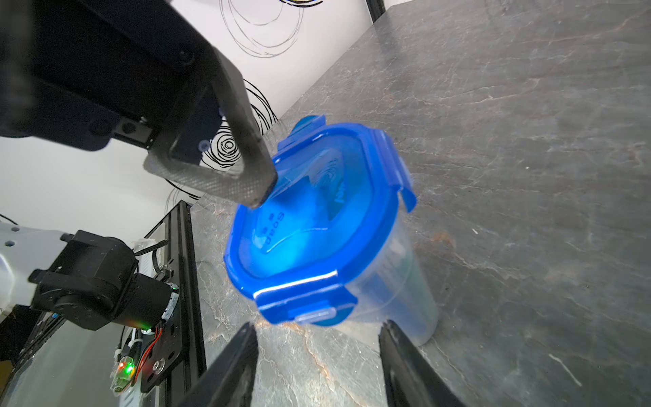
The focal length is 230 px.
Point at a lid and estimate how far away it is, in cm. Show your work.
Location: (317, 217)
Edge pixels: (262, 313), (373, 129)
Size in pixels = √((373 − 262)² + (313 − 129)²) = 215 px
Real size ≈ 8.2 cm
Depth = focal length × real size / size in pixels = 230 × 8.2 / 215 = 8.8 cm
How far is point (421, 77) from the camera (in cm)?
35.2
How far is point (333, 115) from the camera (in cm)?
43.4
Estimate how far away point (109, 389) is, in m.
0.325
